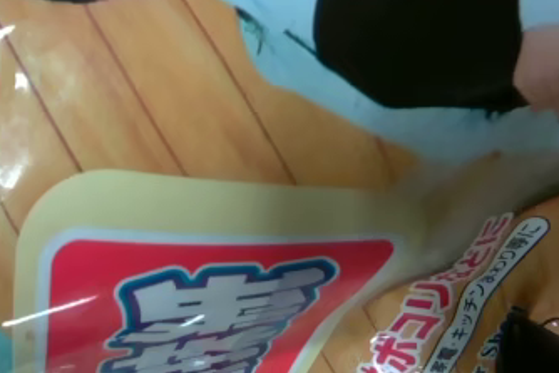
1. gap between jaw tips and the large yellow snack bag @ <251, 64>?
5.8 cm
